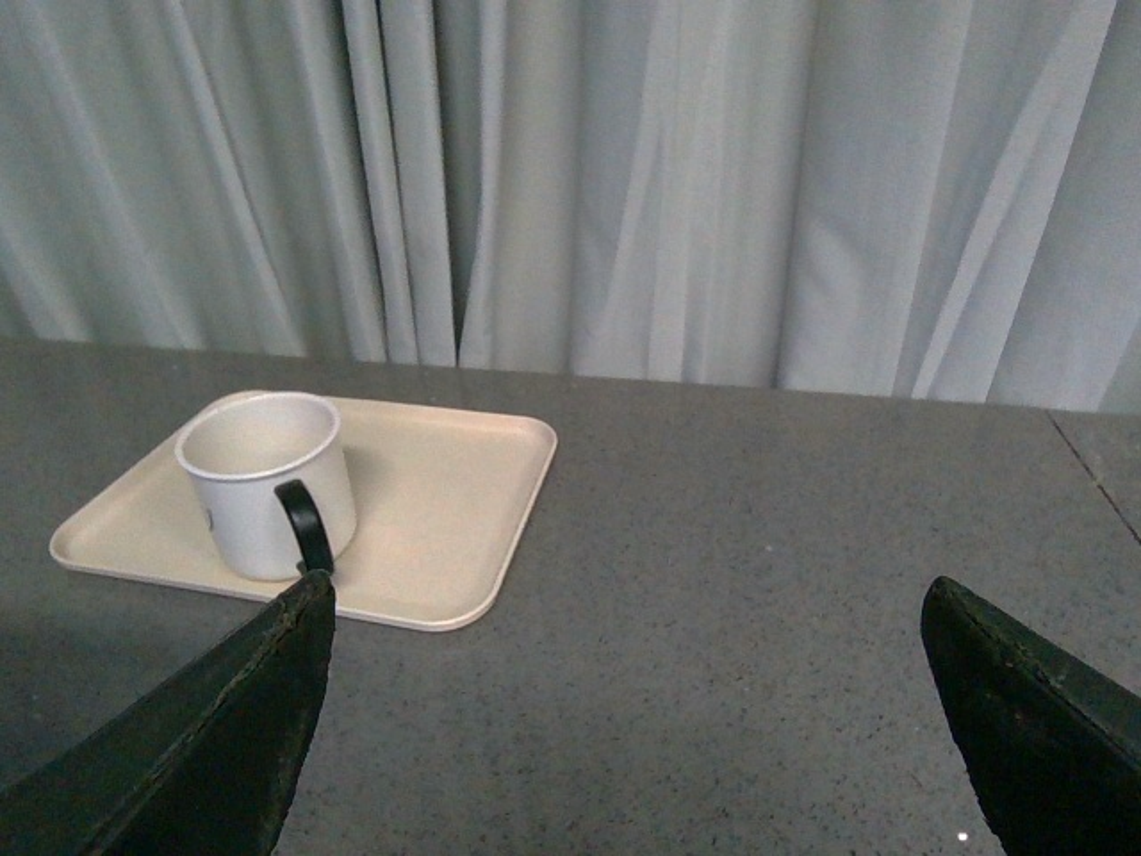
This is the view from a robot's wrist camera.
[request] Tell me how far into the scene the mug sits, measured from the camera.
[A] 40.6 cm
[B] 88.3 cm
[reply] [A]
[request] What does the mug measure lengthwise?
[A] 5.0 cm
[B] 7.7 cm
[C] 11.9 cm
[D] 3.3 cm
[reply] [C]
